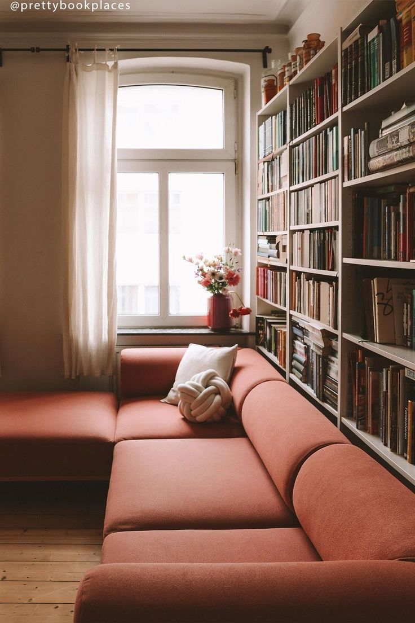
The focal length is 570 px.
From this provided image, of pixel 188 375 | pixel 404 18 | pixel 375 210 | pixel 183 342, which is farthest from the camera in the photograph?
pixel 183 342

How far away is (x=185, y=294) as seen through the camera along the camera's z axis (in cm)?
429

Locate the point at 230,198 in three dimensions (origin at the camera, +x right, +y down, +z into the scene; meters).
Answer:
(0.17, -0.85, 4.27)

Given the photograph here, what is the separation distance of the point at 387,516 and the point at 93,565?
5.03 ft

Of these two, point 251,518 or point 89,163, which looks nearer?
point 251,518

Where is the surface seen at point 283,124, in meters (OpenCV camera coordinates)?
(0.45, -1.09, 3.31)

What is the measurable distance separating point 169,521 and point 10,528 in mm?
1214

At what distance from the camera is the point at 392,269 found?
229 cm

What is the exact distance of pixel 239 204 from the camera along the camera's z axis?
429cm

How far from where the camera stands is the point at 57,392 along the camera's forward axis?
12.3 feet

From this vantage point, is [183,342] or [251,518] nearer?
[251,518]

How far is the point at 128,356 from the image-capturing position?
3.67 m

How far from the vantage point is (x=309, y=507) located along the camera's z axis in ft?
5.63

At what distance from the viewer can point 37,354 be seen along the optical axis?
4.01m

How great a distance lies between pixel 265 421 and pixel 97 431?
102cm

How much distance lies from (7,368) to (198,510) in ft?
7.93

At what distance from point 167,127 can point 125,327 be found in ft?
4.99

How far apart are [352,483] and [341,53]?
65.4 inches

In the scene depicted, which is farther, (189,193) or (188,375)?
(189,193)

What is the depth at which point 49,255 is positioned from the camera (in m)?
3.98

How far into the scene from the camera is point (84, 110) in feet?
12.4

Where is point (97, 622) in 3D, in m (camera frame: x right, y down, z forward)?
(-0.22, 0.63, 1.15)

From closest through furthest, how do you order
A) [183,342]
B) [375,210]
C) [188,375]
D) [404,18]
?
[404,18] → [375,210] → [188,375] → [183,342]
